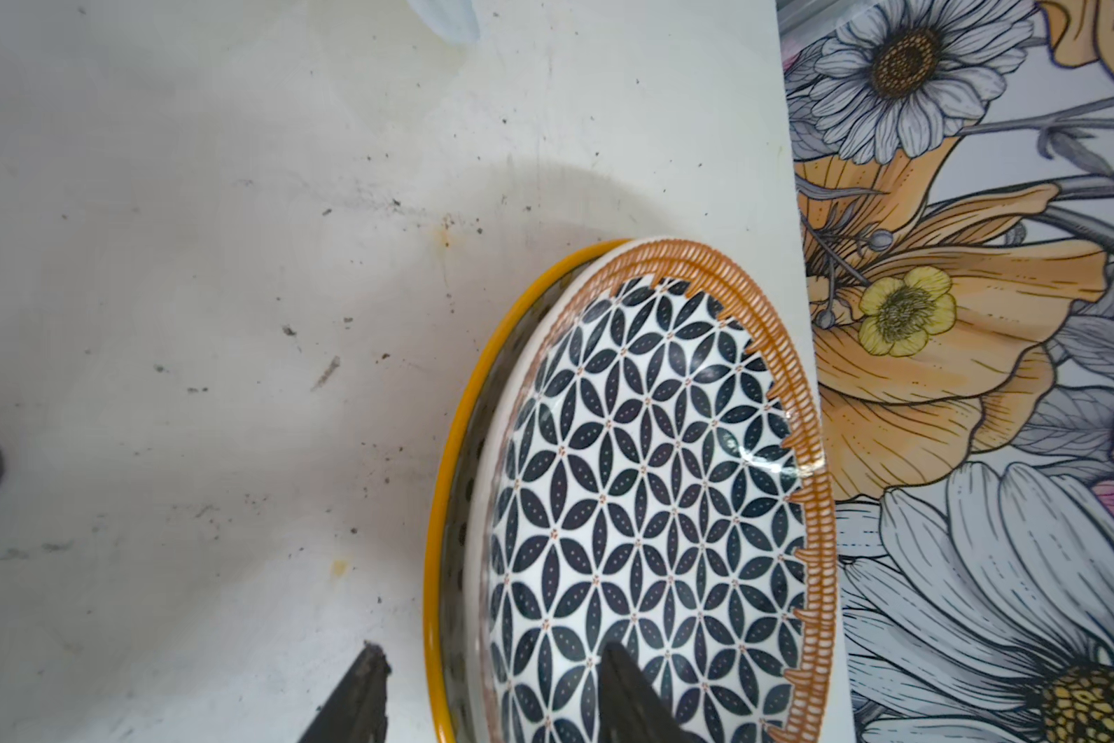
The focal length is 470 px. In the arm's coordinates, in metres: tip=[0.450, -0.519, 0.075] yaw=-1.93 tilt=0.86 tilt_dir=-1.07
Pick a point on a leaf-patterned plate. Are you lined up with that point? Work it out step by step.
Leaf-patterned plate: pixel (654, 505)
Spot straight below the gripper: (470, 666)
Gap right in the image ≈ 0.112 m
Gap up in the image ≈ 0.027 m
Image right, in the arm's axes = (cos(yaw), sin(yaw)) = (cos(-1.93), sin(-1.93)) = (-0.352, -0.936)
Image up, in the arm's axes = (-sin(yaw), cos(yaw)) = (0.936, -0.352)
Move = gap right · image right + gap up · image up = 0.112 · (-0.352, -0.936) + 0.027 · (0.936, -0.352) = (-0.014, -0.114) m
Target = tip + move = (0.450, -0.519) + (-0.014, -0.114) = (0.436, -0.633) m
Distance to move = √((-0.014)² + (-0.114)²) = 0.115 m
Lined up (within 0.02 m)? 0.115 ≥ 0.02, so no
